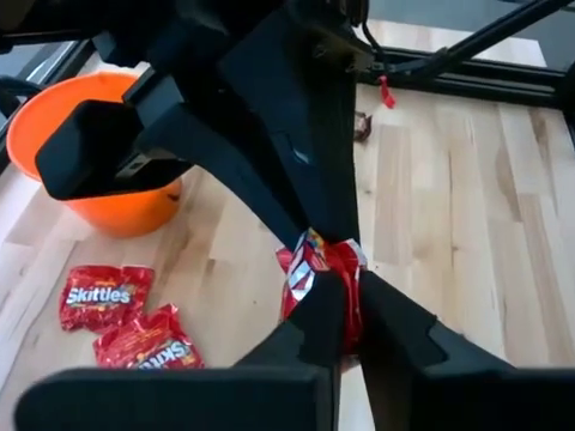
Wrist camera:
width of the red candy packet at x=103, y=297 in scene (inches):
3.1
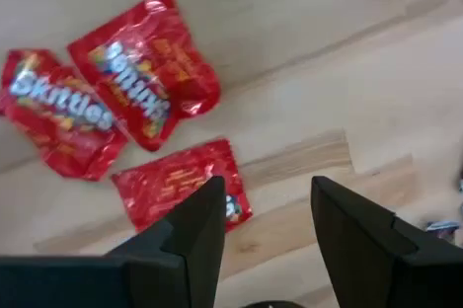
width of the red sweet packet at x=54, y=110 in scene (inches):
1.7
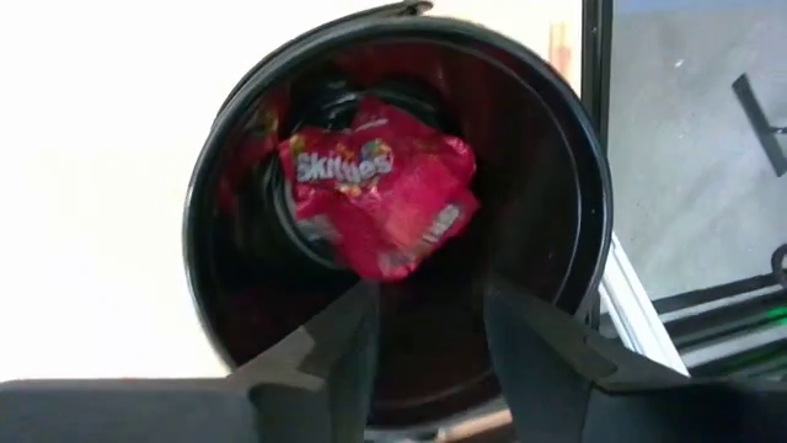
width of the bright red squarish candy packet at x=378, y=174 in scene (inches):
3.3
